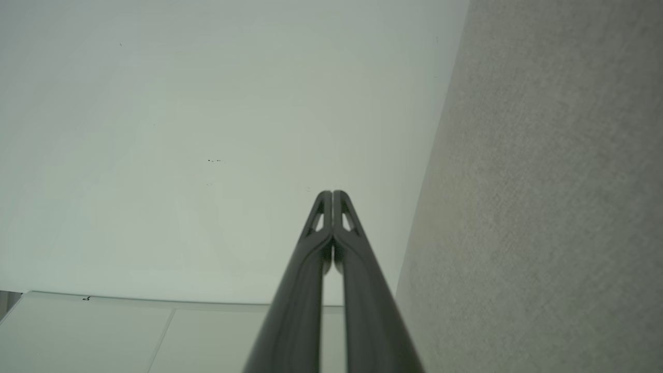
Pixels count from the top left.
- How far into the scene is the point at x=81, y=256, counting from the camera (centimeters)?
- roughly 89.0 cm
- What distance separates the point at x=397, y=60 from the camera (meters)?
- roughly 0.515 m
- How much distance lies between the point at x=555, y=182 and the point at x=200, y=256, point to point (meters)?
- roughly 1.012 m
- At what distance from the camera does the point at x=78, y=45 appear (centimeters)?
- roughly 51.5 cm
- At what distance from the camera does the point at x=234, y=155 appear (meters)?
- roughly 0.665 m
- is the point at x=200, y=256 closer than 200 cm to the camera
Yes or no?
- yes
